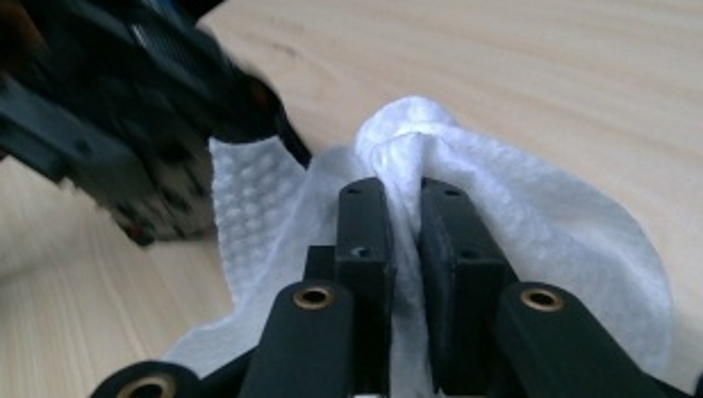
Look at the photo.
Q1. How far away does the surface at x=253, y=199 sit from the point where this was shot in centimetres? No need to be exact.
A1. About 12 cm from the camera.

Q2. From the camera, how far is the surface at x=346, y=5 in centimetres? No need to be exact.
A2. It's about 38 cm away.

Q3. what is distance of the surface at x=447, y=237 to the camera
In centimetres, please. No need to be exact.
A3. It's 8 cm away.

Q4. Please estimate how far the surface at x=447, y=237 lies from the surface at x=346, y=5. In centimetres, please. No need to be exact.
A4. Looks like 34 cm.

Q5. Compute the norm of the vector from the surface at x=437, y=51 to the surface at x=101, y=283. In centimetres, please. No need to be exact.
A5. They're about 23 cm apart.

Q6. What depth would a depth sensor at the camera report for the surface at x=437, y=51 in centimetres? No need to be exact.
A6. Looks like 29 cm.

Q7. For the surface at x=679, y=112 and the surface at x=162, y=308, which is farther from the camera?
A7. The surface at x=162, y=308 is deeper.

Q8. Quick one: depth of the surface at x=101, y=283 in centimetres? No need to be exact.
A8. That's 27 cm.

